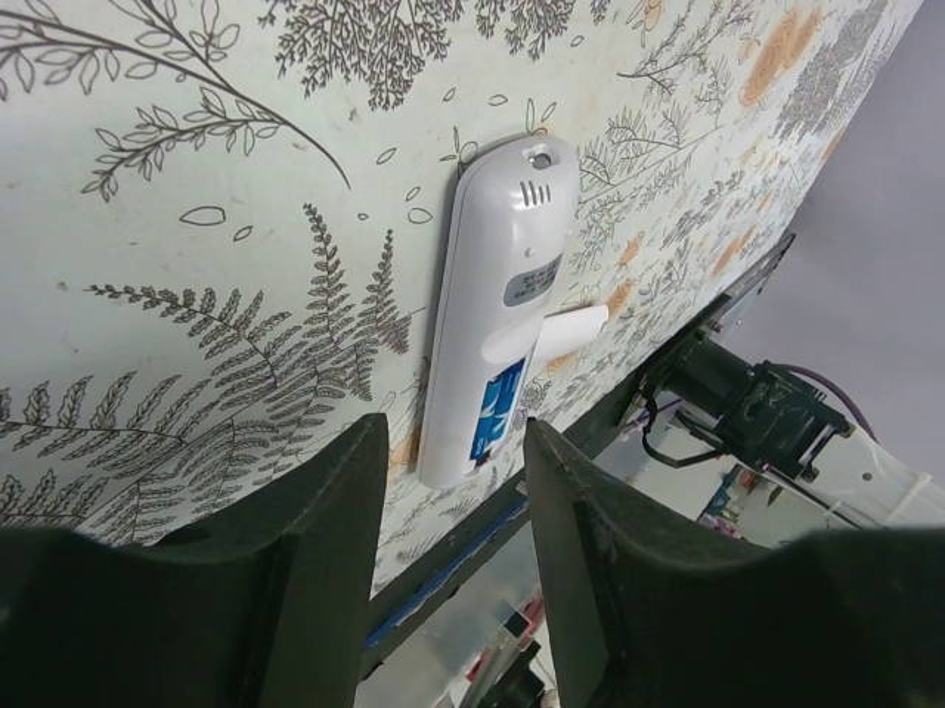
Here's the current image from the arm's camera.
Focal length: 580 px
The blue battery at [483, 428]: still ahead of the fingertips after they advance 0.084m in the direction they face? Answer in JSON.

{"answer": false}

How far is the blue battery at [483, 428] laterally from where the fingertips are (m)? A rough figure will do. Answer in JSON. Count left as positive.

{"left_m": -0.01}

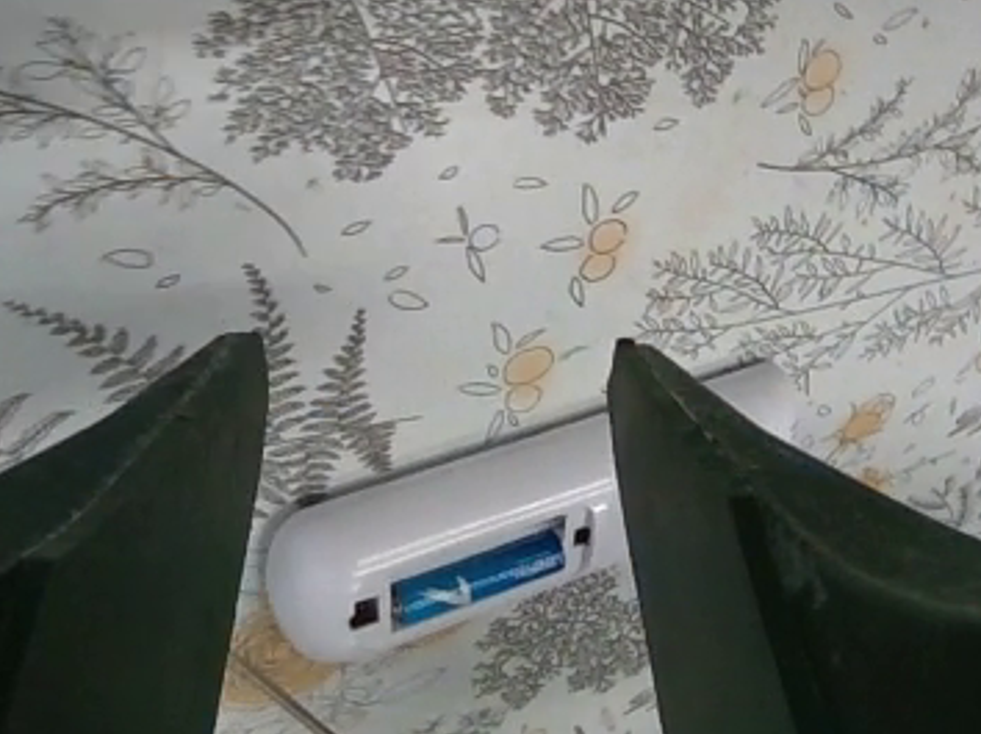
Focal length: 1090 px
The blue battery at [428, 596]: still ahead of the fingertips after they advance 0.033m in the direction they face? Answer in JSON.

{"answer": false}

